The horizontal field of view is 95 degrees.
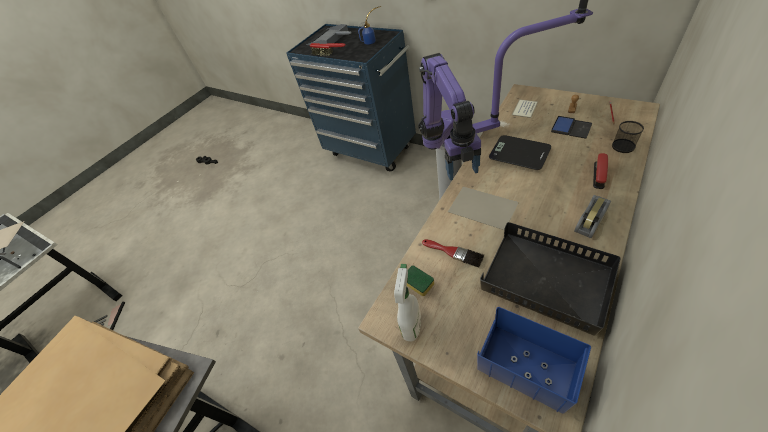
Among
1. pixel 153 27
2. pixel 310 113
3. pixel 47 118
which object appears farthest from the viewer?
pixel 153 27

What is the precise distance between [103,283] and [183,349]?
95.0 centimetres

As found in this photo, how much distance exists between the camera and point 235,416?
5.965 ft

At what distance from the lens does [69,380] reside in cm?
130.0

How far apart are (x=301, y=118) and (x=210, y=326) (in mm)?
2247

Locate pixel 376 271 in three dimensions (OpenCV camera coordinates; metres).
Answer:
(-0.049, 0.364, 2.325)

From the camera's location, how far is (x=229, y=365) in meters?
2.078

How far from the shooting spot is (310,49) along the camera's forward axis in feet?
8.008

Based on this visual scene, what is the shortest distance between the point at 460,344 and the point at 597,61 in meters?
1.748

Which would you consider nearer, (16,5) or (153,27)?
(16,5)

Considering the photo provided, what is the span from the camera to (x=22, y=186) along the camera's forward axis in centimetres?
316.9

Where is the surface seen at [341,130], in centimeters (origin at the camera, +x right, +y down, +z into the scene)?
(-33.0, -66.4, 275.1)

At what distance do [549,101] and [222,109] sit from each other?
3.644 meters

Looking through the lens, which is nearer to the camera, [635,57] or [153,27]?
[635,57]

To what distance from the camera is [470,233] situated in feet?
4.258

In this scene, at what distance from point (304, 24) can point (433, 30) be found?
1126 millimetres

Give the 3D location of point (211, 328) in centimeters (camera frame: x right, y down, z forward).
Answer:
(-109.9, 71.7, 225.8)

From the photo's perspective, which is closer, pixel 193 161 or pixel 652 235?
pixel 652 235

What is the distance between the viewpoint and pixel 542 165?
143.1 centimetres

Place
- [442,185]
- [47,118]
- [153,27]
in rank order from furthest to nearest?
[153,27] > [47,118] > [442,185]

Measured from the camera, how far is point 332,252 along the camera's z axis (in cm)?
248.8

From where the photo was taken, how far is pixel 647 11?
1.650 meters

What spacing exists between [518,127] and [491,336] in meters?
1.014
